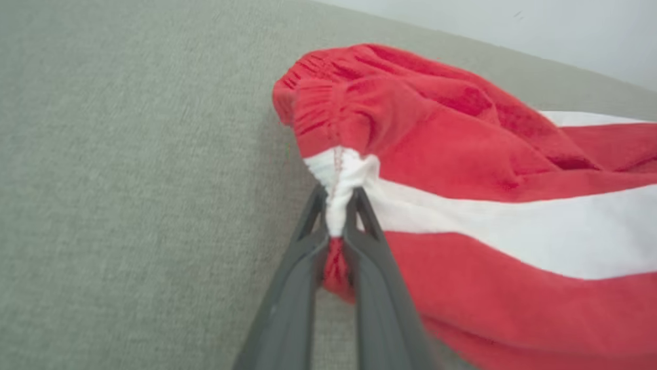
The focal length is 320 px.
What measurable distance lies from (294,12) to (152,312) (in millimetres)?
257

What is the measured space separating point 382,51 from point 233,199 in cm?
12.7

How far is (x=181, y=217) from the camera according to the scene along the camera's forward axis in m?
0.140

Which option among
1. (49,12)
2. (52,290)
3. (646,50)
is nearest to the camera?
(52,290)

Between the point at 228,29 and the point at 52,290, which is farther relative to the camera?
the point at 228,29

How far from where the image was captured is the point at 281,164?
16.5cm

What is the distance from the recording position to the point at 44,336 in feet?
0.359

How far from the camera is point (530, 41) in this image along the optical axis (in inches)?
20.62

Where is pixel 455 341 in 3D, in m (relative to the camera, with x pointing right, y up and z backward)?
(0.050, -0.062, -0.129)

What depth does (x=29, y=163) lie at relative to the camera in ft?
0.462

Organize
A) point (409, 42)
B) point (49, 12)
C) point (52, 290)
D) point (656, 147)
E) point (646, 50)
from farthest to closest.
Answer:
point (646, 50)
point (409, 42)
point (49, 12)
point (656, 147)
point (52, 290)

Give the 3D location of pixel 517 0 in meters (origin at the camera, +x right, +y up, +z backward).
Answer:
(0.296, 0.287, -0.467)

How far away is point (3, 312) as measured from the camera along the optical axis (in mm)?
110

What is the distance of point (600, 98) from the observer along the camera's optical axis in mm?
317

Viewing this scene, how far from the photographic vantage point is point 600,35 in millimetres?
518

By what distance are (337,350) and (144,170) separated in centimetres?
11.6

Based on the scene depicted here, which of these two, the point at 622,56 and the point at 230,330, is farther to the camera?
the point at 622,56

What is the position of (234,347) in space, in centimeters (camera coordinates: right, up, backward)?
(-3.4, -5.9, -12.0)

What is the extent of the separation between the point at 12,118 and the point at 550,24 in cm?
67.3

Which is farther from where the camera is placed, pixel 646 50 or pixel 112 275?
pixel 646 50

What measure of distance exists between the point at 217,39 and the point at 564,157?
237mm

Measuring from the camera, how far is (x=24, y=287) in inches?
4.53

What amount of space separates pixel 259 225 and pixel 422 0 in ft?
1.536
